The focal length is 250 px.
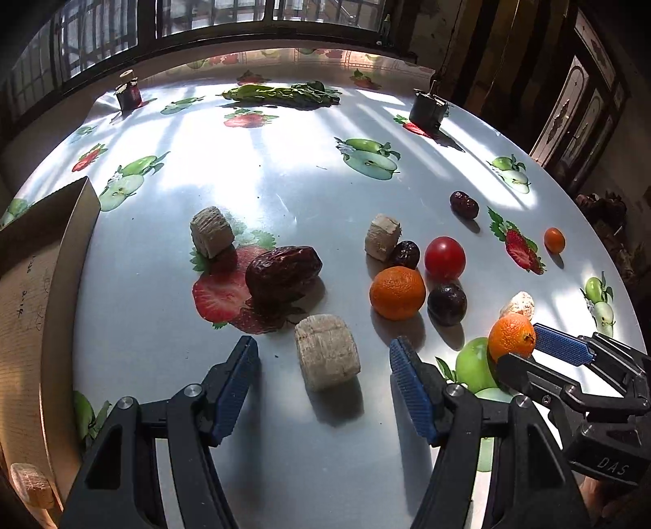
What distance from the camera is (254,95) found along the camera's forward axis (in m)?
0.31

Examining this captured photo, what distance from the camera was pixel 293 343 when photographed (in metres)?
0.13

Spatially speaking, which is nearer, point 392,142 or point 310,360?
point 310,360

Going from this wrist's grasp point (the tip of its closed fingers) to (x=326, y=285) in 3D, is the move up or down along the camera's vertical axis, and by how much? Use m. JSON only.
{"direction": "up", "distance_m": 0.028}

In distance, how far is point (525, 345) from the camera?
11.0cm

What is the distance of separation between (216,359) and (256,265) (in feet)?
0.17

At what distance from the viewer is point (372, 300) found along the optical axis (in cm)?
13.5

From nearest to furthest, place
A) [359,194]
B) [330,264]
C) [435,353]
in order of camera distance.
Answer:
[435,353] → [330,264] → [359,194]

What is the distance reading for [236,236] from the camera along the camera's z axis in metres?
0.16

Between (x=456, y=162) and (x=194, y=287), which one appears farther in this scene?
(x=456, y=162)

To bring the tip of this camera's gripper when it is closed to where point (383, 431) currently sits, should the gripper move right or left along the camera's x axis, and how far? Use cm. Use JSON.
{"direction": "right", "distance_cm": 3.0}

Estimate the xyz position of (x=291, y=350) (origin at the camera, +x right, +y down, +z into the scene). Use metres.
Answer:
(-0.017, 0.039, 0.123)

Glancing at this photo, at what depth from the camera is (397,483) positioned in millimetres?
88

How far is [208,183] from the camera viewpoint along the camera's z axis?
188 millimetres

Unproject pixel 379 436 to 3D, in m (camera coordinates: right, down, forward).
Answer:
(0.027, 0.080, 0.102)

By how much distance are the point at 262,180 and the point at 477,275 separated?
0.627 ft

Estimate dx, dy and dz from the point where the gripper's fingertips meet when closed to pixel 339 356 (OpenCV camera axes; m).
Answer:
(0.006, 0.000, -0.030)

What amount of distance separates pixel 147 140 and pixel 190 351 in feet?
0.98

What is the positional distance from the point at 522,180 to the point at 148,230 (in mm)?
482

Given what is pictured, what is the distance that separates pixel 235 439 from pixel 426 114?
45.2 cm

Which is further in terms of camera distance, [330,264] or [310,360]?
[330,264]

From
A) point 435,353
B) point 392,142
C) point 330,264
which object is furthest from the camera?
point 392,142

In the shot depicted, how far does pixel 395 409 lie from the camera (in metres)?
0.11

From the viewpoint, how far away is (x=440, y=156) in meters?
0.28

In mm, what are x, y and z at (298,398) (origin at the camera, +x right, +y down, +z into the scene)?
(-12, 60, 110)

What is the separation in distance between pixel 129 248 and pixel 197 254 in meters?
0.06

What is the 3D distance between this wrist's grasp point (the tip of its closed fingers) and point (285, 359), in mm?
23
